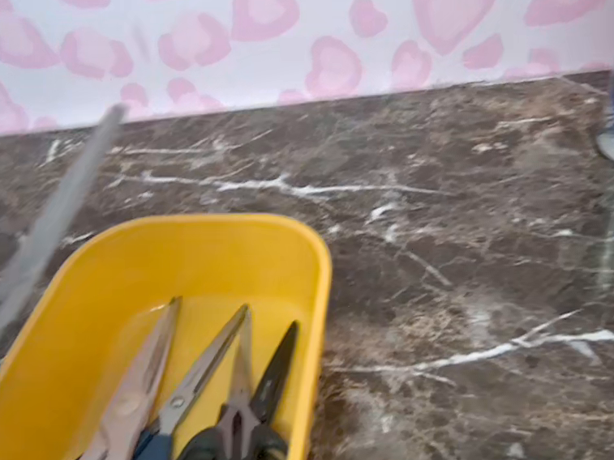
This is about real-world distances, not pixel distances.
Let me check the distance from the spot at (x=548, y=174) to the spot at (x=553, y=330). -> 146 millimetres
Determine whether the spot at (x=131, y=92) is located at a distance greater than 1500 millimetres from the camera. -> No
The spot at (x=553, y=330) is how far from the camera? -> 323 millimetres
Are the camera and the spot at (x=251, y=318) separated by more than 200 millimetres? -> Yes
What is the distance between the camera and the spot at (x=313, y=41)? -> 571 millimetres
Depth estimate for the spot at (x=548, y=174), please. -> 428 millimetres
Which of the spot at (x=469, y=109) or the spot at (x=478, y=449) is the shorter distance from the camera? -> The spot at (x=478, y=449)
